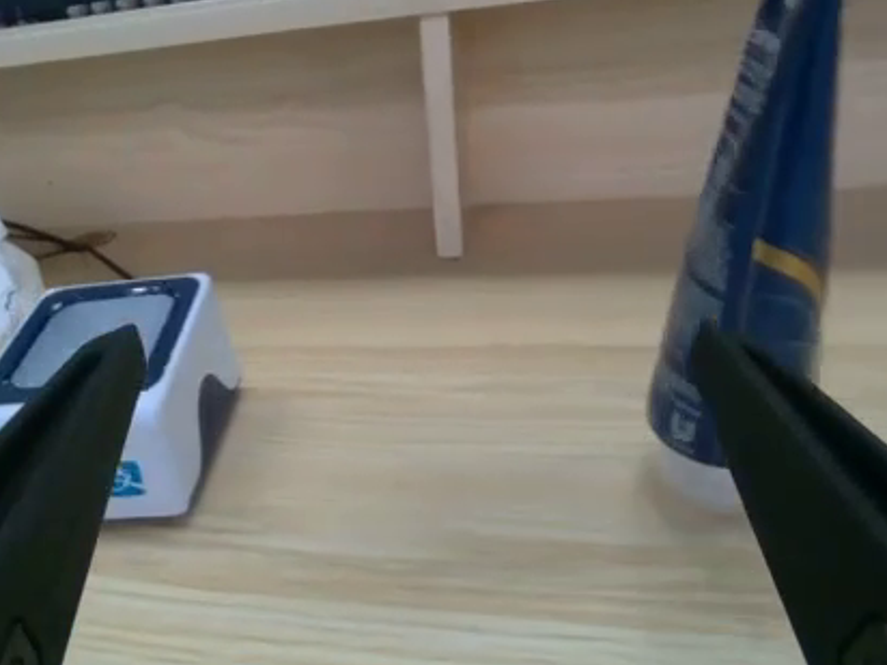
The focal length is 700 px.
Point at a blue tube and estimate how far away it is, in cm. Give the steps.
Position in the image: (752, 244)
Edge pixels: (693, 227), (826, 260)
Span in the image = √((826 - 693)² + (260 - 227)²) = 137 px
Real span ≈ 3.9 cm
Distance from the camera = focal length · real span / span in the image = 700 · 3.9 / 137 = 19.9 cm
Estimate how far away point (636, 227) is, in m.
0.50
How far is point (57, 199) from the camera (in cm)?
69.6
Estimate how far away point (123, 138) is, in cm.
64.1
